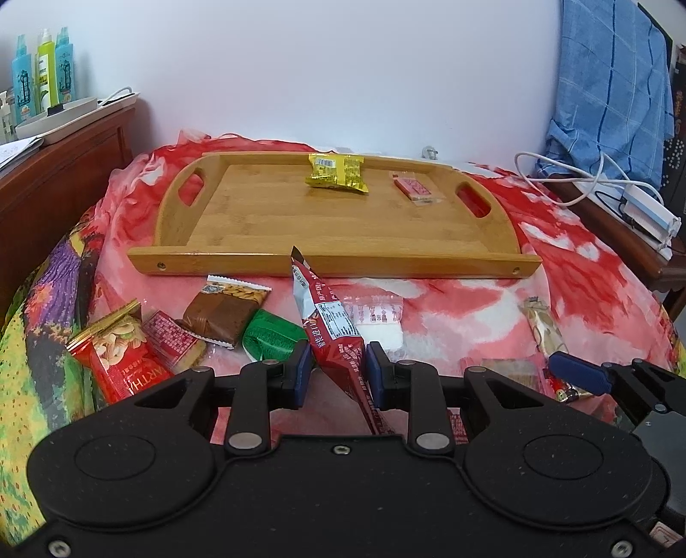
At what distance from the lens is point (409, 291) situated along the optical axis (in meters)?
0.26

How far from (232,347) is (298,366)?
9.9cm

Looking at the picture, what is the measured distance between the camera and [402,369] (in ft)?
0.34

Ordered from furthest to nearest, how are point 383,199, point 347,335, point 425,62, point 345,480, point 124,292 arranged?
point 425,62, point 383,199, point 124,292, point 347,335, point 345,480

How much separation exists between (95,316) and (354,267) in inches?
8.54

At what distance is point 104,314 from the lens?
0.663 ft

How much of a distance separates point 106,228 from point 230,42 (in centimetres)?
44.9

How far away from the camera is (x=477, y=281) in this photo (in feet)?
0.92

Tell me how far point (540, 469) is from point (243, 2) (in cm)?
71.7

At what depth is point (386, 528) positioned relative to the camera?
0.04 m

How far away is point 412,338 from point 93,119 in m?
0.57

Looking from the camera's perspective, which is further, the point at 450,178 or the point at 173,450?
the point at 450,178

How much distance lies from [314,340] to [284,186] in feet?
0.88

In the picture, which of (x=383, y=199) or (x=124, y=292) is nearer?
(x=124, y=292)

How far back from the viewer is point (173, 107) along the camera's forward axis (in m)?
0.55

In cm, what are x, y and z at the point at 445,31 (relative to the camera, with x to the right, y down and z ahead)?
(21.6, -49.3, 50.0)

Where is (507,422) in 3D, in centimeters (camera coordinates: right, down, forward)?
(3.9, 3.5, 6.1)

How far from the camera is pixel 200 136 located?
585mm

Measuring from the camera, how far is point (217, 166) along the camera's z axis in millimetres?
393

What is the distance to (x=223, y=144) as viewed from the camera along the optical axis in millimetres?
521

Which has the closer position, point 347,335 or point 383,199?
point 347,335

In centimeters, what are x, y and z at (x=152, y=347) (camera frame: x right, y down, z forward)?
(-11.5, 4.7, 16.8)

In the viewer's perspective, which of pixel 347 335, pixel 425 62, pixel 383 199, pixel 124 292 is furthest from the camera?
pixel 425 62
